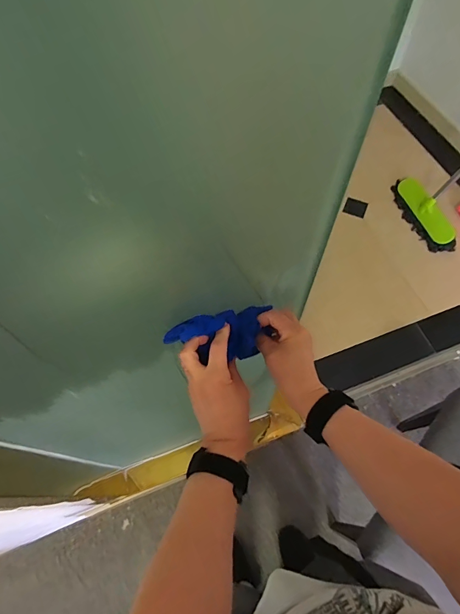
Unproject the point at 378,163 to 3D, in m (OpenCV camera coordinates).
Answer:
(0.697, -0.671, 1.720)

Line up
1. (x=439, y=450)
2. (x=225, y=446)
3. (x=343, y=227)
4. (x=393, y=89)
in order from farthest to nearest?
(x=393, y=89) > (x=343, y=227) > (x=439, y=450) > (x=225, y=446)

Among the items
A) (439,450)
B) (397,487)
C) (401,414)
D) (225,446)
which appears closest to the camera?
(397,487)

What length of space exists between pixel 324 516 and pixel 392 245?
1063 mm

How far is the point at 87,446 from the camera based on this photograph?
781mm

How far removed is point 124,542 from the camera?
1162 mm

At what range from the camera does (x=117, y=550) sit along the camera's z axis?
3.792 ft

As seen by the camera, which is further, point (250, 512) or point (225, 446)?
point (250, 512)

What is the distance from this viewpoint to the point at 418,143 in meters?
1.79

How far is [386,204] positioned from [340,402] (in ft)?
4.82

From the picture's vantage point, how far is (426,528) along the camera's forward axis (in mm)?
321

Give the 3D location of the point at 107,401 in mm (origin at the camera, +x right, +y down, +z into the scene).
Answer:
(-263, 202, 786)

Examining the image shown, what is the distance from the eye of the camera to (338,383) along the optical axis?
1.47 metres

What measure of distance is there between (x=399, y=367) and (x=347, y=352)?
0.20 metres

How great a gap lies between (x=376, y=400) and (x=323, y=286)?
0.47 meters

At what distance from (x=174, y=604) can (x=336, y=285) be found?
132.5 centimetres

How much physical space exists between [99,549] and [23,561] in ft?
0.73

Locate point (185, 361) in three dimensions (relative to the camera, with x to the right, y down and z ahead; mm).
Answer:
(-50, 61, 415)

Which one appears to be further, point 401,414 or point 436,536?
point 401,414

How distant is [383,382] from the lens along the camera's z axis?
4.379ft

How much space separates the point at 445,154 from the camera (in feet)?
5.70

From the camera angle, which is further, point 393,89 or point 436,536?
point 393,89

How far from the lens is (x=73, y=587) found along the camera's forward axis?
111.8 centimetres
